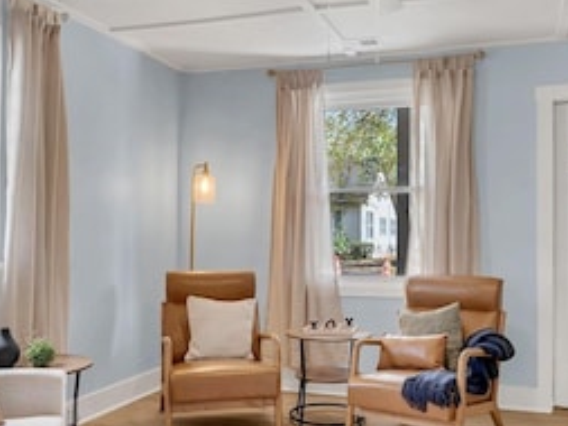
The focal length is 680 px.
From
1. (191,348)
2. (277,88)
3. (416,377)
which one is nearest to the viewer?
(416,377)

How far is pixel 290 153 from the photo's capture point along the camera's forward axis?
17.1 ft

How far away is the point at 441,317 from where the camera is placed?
415cm

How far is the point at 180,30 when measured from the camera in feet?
15.0

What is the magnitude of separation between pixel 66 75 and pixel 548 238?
3343mm

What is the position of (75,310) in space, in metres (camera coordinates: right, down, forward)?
(-1.31, 0.62, 4.36)

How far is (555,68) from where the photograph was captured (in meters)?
4.67

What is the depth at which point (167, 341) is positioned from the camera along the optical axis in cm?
398

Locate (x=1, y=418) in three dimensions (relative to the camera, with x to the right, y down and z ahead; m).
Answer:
(-1.12, 0.82, 2.75)

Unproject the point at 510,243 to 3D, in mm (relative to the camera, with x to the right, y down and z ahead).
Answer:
(1597, 215, 4718)

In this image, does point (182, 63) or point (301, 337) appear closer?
point (301, 337)

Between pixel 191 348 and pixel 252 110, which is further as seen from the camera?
pixel 252 110

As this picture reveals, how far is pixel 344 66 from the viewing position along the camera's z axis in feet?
17.1

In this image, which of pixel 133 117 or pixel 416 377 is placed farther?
pixel 133 117

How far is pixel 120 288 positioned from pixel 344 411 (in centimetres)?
180

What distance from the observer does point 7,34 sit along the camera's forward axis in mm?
3889

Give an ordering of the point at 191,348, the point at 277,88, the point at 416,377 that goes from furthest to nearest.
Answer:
the point at 277,88, the point at 191,348, the point at 416,377

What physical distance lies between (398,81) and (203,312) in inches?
88.0

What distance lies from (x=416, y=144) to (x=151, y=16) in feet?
6.82

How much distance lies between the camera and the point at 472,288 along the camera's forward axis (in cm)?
423

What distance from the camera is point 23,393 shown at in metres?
2.94

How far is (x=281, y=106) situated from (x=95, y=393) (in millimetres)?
2470

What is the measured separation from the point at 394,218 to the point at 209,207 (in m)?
1.52
